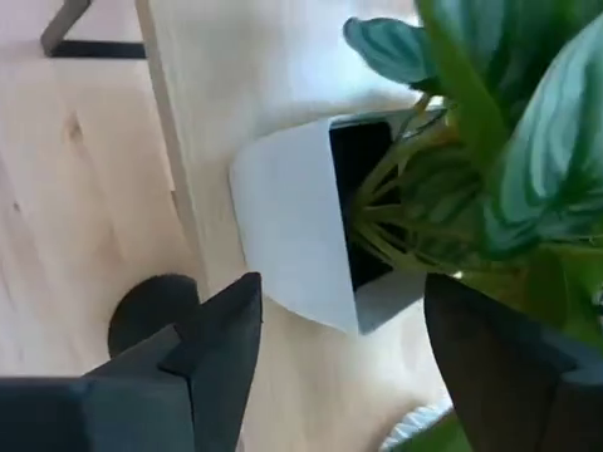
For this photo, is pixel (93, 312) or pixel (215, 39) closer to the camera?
pixel (215, 39)
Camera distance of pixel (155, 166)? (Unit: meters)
approx. 0.30 m
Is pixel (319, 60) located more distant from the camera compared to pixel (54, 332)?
no
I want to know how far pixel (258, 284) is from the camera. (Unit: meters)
approx. 0.10 m
